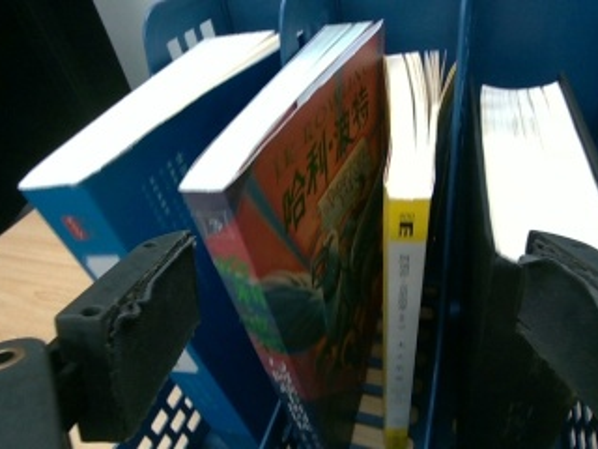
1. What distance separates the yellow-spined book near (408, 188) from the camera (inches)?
~5.3 inches
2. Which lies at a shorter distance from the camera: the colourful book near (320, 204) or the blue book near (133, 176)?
the blue book
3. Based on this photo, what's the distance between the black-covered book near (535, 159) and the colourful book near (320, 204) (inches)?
~3.7 inches
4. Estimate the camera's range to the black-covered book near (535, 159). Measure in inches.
~6.2 inches
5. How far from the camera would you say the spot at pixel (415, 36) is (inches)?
~9.9 inches
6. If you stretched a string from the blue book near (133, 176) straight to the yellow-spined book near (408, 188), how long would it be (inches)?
~4.1 inches
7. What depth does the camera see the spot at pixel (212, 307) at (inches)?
~8.4 inches
